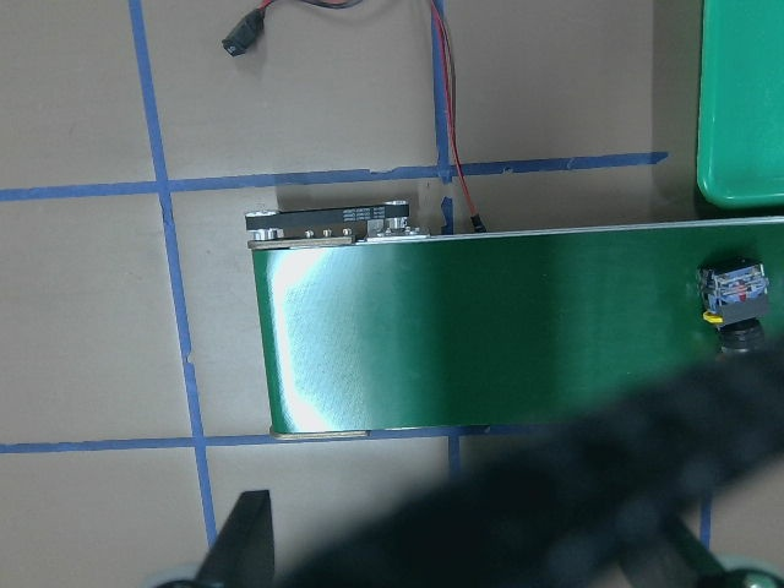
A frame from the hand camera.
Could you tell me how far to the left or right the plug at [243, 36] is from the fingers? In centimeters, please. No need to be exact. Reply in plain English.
About 13 cm left.
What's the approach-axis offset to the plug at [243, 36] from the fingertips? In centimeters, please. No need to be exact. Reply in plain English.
Around 31 cm to go.
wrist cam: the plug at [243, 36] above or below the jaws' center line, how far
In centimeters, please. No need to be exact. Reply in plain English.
23 cm up relative to the gripper axis.
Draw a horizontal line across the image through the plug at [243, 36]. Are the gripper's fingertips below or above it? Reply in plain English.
The gripper's fingertips appear below the plug at [243, 36] in the image.
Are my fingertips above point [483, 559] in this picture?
Yes.
